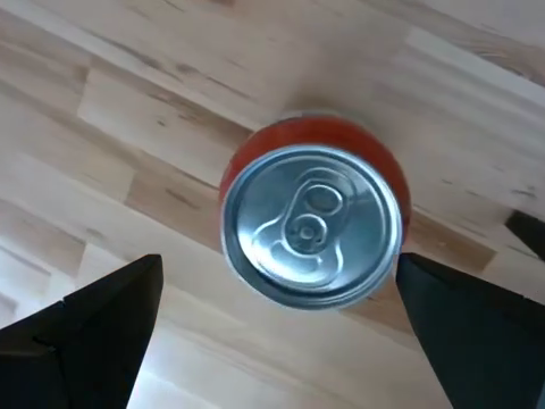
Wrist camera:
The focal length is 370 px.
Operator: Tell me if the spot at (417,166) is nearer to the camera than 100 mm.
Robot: Nope
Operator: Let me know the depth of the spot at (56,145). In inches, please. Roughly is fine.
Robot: 10 in
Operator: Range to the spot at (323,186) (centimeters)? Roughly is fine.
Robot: 11 cm
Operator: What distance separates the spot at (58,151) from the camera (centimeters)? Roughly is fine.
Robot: 25 cm
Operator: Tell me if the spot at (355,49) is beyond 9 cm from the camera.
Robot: Yep
